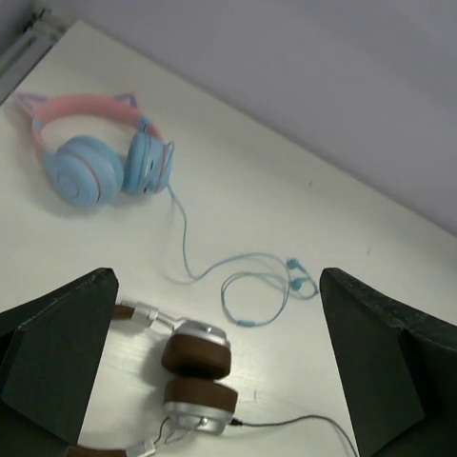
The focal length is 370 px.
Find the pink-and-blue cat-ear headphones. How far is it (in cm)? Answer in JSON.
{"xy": [88, 173], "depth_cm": 41.8}
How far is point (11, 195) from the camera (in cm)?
43.5
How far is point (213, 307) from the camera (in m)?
0.49
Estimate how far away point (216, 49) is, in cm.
64.8
